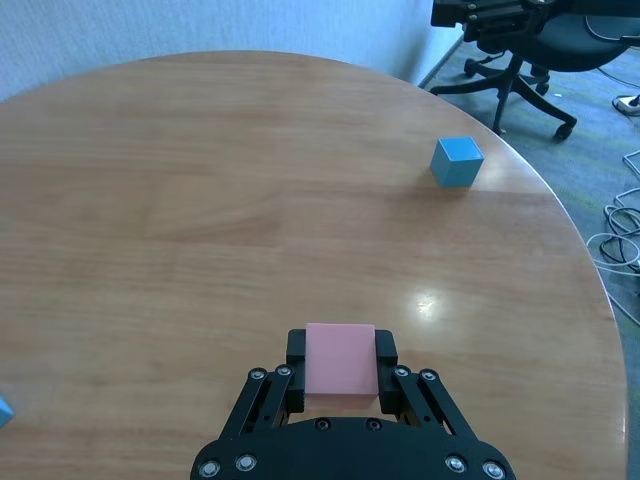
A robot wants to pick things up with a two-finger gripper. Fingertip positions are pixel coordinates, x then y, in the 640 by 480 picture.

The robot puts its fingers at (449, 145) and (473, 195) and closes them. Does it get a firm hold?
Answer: Yes

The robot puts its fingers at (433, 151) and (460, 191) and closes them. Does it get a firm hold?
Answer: Yes

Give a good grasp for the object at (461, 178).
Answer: [[418, 147], [495, 189]]

